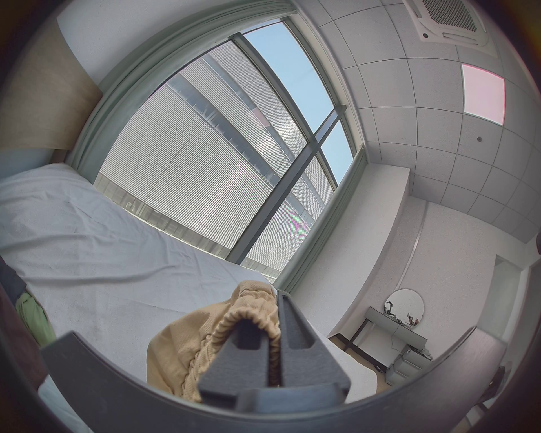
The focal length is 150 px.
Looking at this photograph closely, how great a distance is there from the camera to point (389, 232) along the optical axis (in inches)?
64.28

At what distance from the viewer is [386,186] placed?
1953mm

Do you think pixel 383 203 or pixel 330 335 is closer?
pixel 330 335

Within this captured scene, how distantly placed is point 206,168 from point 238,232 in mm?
687

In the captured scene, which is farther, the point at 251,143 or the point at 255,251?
the point at 255,251

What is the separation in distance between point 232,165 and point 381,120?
2143 millimetres

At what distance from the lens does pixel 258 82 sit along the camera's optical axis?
3.556ft

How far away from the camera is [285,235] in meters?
1.775

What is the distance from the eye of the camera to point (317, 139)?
1.626m

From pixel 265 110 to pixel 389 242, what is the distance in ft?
8.242

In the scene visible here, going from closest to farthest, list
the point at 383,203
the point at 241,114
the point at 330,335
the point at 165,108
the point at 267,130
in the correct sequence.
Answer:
the point at 165,108
the point at 241,114
the point at 267,130
the point at 330,335
the point at 383,203

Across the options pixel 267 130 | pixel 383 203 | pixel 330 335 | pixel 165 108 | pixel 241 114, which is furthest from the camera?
pixel 383 203

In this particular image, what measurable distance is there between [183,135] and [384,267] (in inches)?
122.60

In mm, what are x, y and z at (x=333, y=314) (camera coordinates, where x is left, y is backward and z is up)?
(-790, -1524, -1211)

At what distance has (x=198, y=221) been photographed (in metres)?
1.176

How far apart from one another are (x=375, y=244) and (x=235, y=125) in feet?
6.992

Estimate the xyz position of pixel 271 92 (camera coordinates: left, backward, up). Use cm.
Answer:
(-1.1, -119.1, 125.3)

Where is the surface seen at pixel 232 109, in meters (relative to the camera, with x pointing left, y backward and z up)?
(0.319, -1.049, 0.911)

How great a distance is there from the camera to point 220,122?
1031mm

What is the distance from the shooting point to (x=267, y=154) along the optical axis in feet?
4.596

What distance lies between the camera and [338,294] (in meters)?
1.622

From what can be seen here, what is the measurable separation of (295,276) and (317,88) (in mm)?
2567

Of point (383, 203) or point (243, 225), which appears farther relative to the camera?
point (383, 203)
